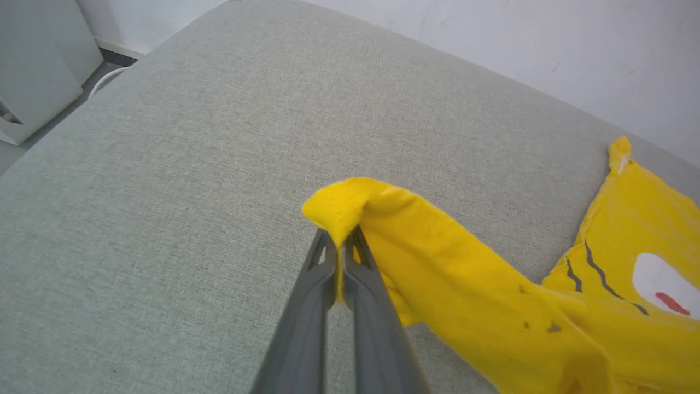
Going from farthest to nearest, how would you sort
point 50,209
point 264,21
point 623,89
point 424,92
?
point 623,89
point 264,21
point 424,92
point 50,209

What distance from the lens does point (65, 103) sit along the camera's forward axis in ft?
2.138

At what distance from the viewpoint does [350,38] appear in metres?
0.338

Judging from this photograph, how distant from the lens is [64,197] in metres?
0.166

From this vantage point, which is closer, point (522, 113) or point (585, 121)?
point (522, 113)

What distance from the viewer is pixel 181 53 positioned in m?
0.272

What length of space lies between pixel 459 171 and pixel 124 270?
0.242 metres

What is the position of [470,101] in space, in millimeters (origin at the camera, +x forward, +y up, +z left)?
(298, 96, -133)

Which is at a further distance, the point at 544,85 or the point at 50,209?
the point at 544,85

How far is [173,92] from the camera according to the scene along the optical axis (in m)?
0.232

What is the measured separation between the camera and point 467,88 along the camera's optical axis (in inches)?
12.47

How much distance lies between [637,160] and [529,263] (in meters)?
0.277

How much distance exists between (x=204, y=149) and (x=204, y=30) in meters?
0.198

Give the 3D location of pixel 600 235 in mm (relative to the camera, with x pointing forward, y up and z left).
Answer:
(215, -39, -205)

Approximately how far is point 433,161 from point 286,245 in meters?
0.137

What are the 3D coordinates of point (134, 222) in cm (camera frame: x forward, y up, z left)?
(16.5, -2.2, 13.3)

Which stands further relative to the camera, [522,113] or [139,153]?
[522,113]

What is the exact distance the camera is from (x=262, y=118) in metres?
0.224

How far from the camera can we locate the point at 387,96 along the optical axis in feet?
0.888

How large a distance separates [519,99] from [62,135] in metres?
0.461

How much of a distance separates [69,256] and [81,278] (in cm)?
1.6

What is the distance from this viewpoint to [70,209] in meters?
0.163

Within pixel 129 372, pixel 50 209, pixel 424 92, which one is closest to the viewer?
pixel 129 372
